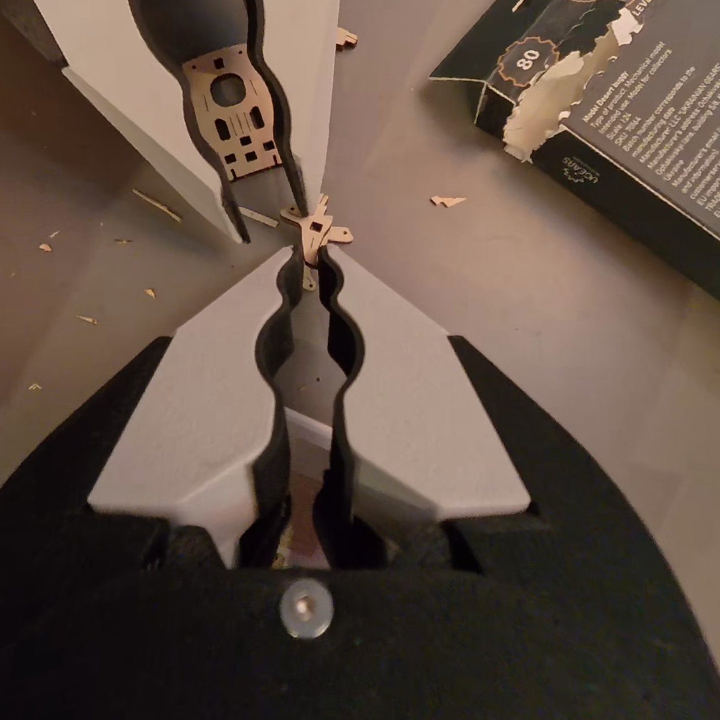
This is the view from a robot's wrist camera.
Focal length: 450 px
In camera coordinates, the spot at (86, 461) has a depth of 0.07 metres.
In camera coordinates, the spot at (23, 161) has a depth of 0.15 metres.
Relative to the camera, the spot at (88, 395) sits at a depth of 0.15 metres.
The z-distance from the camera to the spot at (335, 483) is 0.16 metres.
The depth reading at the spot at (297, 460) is 0.16 metres.
